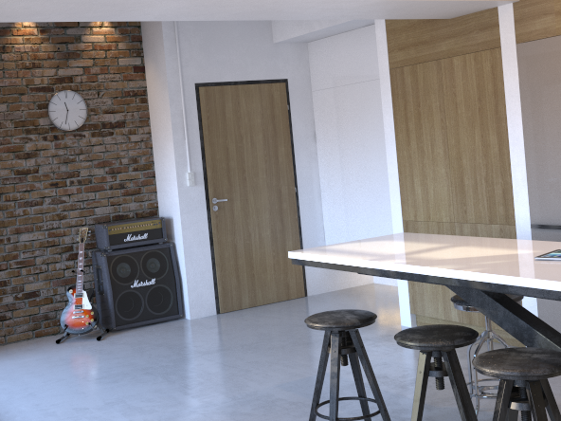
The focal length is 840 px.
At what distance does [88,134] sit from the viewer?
753 cm

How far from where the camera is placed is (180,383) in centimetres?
553

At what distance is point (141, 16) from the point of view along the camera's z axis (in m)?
4.46

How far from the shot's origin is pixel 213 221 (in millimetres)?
7698

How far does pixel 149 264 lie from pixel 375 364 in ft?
8.78

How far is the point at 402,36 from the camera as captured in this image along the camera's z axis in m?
6.26

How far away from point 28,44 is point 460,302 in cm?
469

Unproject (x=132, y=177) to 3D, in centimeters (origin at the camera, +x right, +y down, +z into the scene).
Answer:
(-138, -30, 777)

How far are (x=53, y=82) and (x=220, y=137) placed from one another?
5.19ft

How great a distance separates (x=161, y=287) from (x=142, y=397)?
2.34 meters

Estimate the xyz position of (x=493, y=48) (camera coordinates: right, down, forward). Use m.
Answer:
(1.39, -1.06, 5.54)

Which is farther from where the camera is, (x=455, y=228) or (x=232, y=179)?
(x=232, y=179)

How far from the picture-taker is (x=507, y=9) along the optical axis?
5.40 m

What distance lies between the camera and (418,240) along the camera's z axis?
463 centimetres

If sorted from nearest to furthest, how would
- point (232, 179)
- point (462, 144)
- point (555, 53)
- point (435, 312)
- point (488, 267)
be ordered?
1. point (488, 267)
2. point (555, 53)
3. point (462, 144)
4. point (435, 312)
5. point (232, 179)

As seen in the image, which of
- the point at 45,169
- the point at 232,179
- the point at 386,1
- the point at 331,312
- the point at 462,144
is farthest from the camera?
the point at 232,179

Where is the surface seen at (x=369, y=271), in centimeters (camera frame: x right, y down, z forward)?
(42, 29, 406)

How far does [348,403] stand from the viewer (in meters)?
4.84

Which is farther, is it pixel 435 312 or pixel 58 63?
pixel 58 63

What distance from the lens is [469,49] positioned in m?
5.72

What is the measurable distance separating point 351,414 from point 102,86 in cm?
422

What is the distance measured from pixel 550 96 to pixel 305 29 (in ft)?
9.47

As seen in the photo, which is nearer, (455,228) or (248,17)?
(248,17)
